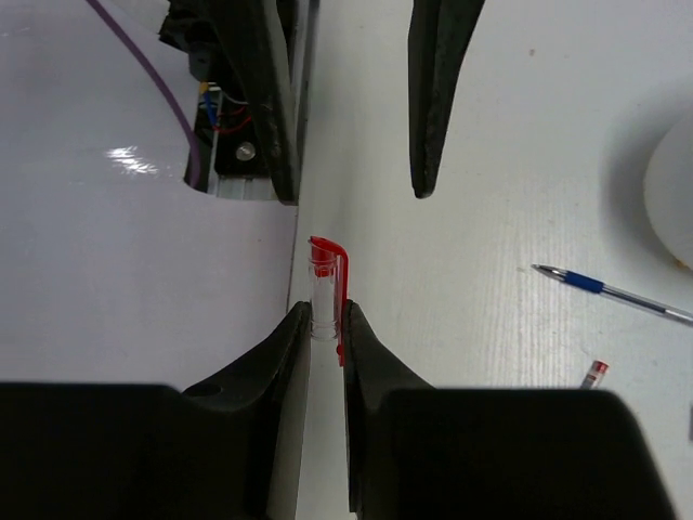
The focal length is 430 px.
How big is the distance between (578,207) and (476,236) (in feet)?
0.284

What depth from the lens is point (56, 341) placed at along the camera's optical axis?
0.445 meters

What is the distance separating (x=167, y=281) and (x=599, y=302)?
0.396 m

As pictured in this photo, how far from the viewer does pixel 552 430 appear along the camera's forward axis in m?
0.032

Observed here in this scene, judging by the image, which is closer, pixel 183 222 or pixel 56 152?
pixel 183 222

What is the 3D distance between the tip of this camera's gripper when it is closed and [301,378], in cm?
4.2

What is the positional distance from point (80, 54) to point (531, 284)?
55.9cm

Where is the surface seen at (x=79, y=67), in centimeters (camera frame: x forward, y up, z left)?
(49.4, 23.4, 31.5)

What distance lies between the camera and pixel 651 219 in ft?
1.041

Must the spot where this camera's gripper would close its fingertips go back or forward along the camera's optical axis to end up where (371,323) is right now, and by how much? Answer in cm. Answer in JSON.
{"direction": "forward", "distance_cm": 22.8}

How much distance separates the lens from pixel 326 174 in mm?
407

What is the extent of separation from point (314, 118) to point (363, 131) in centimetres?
5.2

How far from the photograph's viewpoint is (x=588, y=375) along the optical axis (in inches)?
13.15

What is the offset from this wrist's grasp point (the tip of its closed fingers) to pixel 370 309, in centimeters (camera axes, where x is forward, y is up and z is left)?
(23.0, -2.2, -2.8)

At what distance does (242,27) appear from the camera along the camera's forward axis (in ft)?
0.337

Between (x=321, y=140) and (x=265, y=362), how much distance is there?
13.89 inches

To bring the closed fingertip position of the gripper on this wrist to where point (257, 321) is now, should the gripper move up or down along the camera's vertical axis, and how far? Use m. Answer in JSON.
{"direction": "down", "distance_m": 0.035}

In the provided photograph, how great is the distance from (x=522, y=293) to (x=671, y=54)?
9.40 inches

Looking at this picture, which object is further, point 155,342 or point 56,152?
point 56,152

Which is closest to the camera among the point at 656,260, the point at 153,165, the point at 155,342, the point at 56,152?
the point at 656,260

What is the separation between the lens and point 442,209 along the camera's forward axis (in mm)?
379

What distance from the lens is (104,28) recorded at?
1.622 ft

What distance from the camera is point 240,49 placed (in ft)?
0.347

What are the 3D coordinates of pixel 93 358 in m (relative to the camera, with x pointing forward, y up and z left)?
(0.433, -0.094, 0.261)

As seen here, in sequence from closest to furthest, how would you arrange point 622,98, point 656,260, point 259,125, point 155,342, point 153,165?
point 259,125, point 656,260, point 622,98, point 155,342, point 153,165

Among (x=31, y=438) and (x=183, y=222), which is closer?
(x=31, y=438)

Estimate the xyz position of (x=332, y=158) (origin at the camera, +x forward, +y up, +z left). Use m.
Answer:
(0.408, 0.104, 0.013)
